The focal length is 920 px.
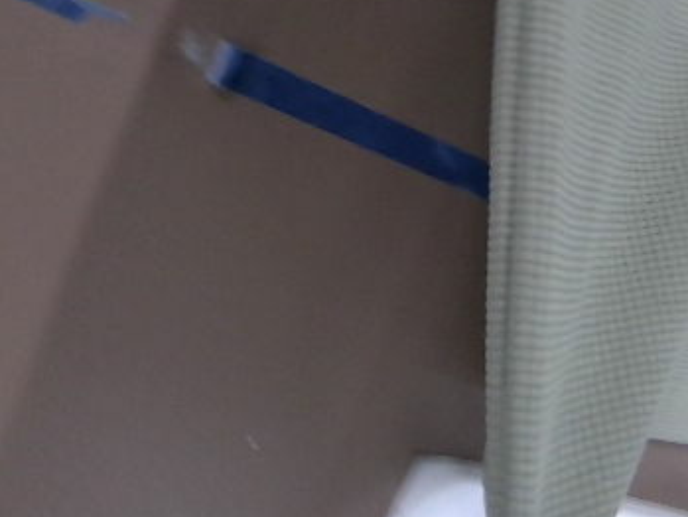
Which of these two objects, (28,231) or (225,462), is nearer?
(28,231)

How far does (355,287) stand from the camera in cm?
24.8

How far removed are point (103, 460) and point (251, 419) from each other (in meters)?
0.037

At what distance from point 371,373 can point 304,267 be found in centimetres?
3.8

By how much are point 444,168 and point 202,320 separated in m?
0.075

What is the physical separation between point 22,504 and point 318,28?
0.443ft

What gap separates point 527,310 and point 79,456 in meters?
0.122

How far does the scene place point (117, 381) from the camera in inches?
9.18

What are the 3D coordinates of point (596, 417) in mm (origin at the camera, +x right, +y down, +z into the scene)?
(52, 33, 187)

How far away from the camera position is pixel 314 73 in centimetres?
22.8

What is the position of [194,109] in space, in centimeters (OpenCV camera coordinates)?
(-3.5, -3.5, 22.0)

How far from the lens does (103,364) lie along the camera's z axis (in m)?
0.231

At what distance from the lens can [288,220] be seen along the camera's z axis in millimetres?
236

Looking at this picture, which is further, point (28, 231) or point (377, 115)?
point (377, 115)

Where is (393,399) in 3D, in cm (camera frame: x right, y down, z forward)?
(1.4, 4.0, 26.2)

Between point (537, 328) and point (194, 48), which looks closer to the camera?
point (537, 328)

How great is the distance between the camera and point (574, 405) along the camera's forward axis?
18.6 cm

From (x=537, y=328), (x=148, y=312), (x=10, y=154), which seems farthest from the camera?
(x=148, y=312)

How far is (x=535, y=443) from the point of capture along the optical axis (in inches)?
6.61

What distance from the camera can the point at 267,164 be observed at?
0.755 feet

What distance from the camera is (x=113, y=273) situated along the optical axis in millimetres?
225

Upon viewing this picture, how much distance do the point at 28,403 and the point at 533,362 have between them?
0.405ft

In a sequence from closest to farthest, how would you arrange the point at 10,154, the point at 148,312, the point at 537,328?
the point at 537,328
the point at 10,154
the point at 148,312
